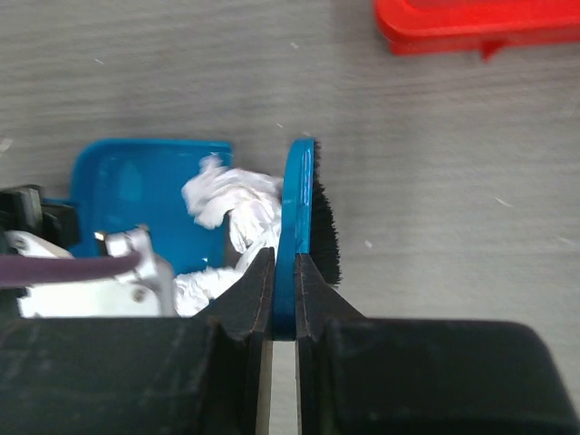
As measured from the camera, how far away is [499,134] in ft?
0.779

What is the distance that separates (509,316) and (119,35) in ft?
1.164

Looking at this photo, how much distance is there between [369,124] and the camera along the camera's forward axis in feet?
0.818

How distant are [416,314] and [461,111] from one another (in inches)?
5.68

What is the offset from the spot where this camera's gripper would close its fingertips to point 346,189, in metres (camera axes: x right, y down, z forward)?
(0.042, -0.037, 0.106)

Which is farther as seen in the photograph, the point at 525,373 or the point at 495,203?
the point at 495,203

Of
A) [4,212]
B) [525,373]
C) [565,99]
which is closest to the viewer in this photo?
[525,373]

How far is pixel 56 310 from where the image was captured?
17.4 cm

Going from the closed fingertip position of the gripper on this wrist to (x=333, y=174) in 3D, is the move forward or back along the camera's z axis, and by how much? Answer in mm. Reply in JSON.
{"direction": "forward", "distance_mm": 106}

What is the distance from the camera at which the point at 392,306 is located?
256 mm

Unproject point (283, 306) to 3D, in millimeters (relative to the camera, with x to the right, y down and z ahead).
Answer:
(-3, 28, 112)

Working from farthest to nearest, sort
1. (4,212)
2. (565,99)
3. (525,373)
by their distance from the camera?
(565,99), (4,212), (525,373)

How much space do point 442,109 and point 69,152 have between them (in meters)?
0.287

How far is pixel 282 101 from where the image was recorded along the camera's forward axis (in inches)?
10.11

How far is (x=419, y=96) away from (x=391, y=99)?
1.9 cm

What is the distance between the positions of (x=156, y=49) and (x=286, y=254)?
223 mm

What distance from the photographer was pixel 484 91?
0.778 feet

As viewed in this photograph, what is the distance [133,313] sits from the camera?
165 mm

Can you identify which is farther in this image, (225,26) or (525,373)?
(225,26)

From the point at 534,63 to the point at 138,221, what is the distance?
0.989 feet

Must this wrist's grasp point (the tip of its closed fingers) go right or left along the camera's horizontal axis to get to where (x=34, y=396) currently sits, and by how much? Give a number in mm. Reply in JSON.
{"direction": "left", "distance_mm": 19}

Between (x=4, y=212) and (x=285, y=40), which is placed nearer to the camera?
(x=4, y=212)

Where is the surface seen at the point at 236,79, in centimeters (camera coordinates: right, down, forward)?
(-4.1, -10.1, 26.1)

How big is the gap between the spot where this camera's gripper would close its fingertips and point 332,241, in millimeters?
112

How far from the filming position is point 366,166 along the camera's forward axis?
252 millimetres

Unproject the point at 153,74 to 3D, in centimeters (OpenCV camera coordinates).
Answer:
(-10.5, -10.9, 26.9)

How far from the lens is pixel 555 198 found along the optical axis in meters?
0.236
